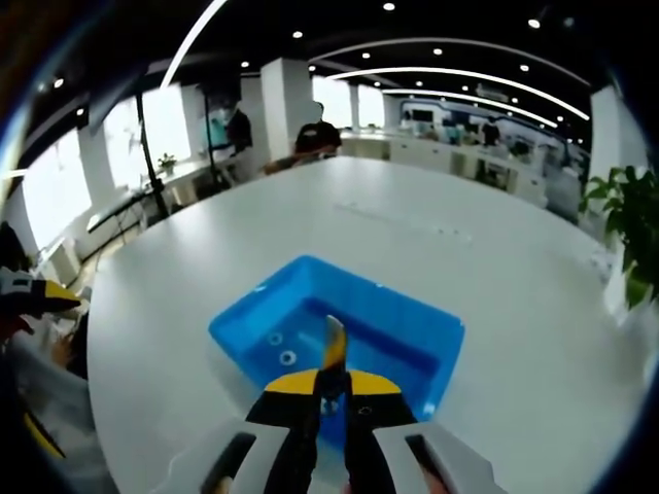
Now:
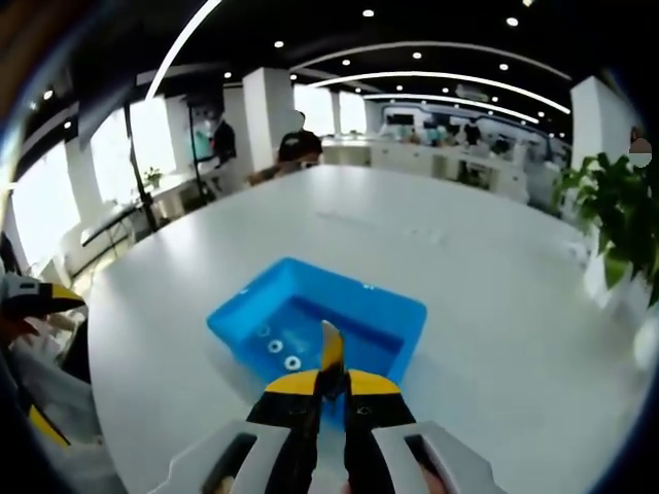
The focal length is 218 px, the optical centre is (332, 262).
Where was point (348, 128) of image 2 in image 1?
[366, 121]
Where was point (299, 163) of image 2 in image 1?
[316, 154]
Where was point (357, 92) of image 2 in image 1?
[376, 86]
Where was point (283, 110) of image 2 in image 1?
[301, 101]
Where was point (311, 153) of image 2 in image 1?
[329, 145]
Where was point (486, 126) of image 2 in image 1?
[505, 127]
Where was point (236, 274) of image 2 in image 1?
[247, 269]
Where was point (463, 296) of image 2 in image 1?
[490, 307]
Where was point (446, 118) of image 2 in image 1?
[465, 117]
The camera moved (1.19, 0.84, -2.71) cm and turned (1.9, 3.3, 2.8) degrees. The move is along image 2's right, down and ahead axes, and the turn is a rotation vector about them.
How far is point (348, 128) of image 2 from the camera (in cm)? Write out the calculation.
In image 1: (366, 121)
Lens distortion: too large to triangulate
Depth by eye ≈ 501.9 cm
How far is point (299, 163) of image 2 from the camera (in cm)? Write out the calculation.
In image 1: (316, 154)
Lens distortion: too large to triangulate
Depth by eye ≈ 206.9 cm
